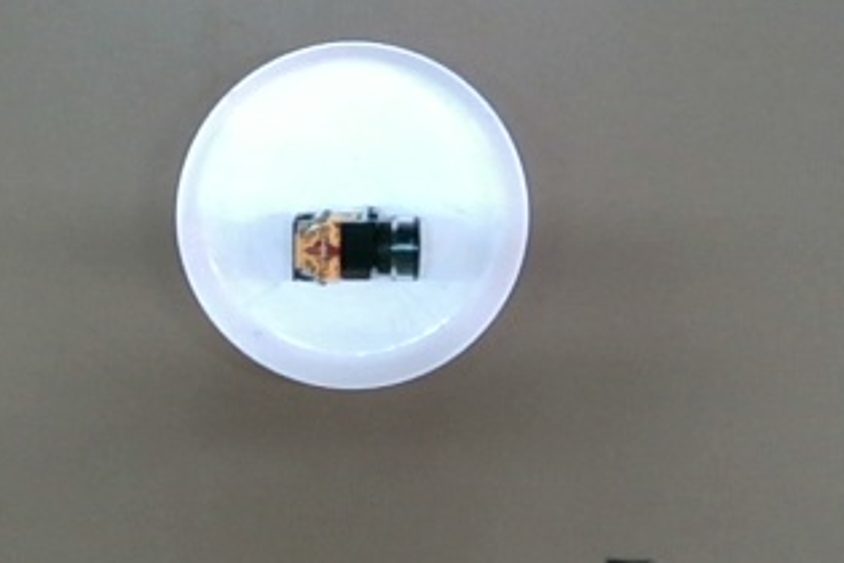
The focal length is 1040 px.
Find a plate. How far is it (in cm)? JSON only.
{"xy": [357, 108], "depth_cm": 54.3}
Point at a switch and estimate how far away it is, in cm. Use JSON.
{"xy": [352, 247], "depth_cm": 53.3}
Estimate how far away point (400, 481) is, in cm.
58.3
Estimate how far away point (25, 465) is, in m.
0.573
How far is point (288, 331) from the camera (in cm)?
55.9
